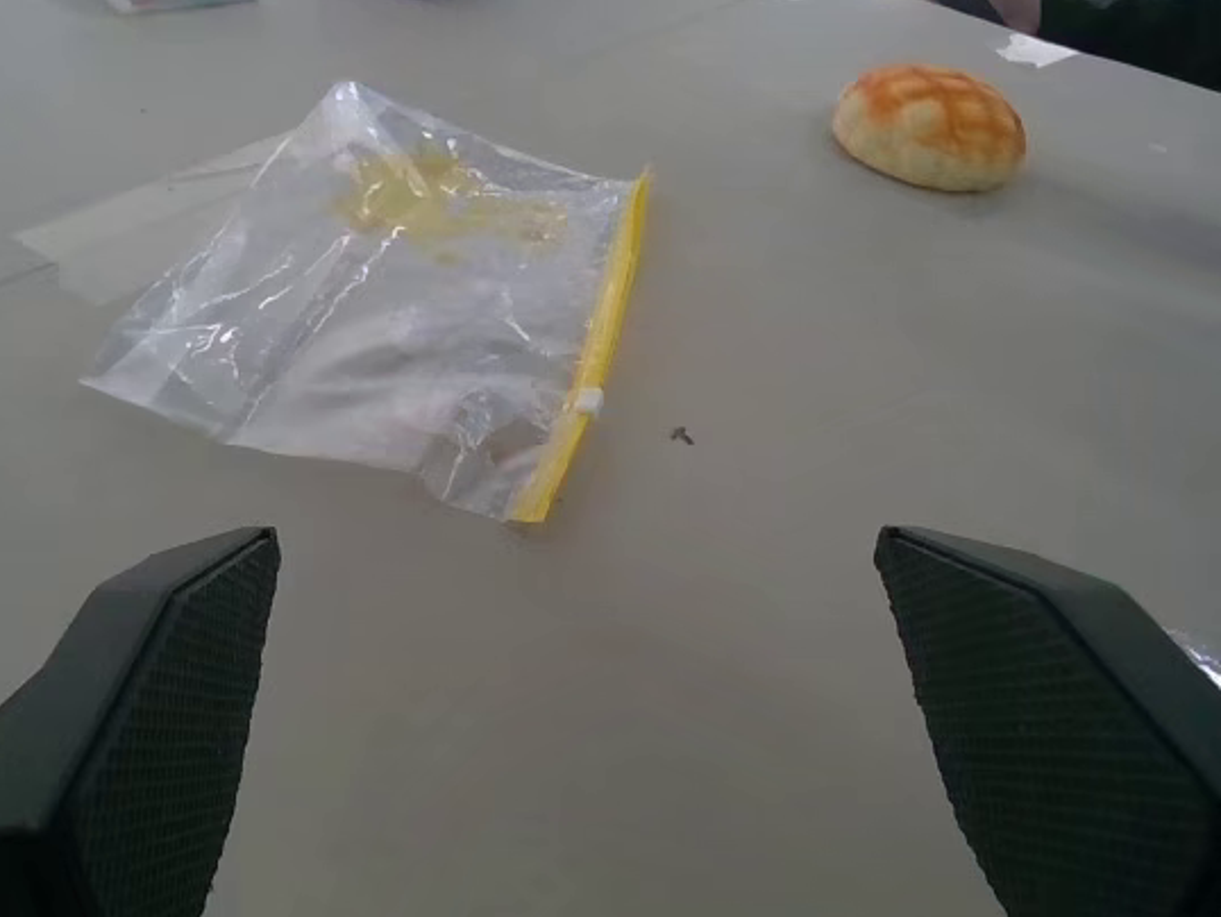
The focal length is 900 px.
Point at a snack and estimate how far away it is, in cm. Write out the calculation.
Pixel: (931, 128)
Edge pixels: (843, 96), (1021, 156)
Size in pixels = √((1021 - 843)² + (156 - 96)²) = 188 px
Physical size ≈ 9.0 cm
Distance from the camera = focal length × physical size / size in pixels = 900 × 9.0 / 188 = 43.1 cm
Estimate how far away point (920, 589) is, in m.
0.10
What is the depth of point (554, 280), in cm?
33.0
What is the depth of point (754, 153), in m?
0.44
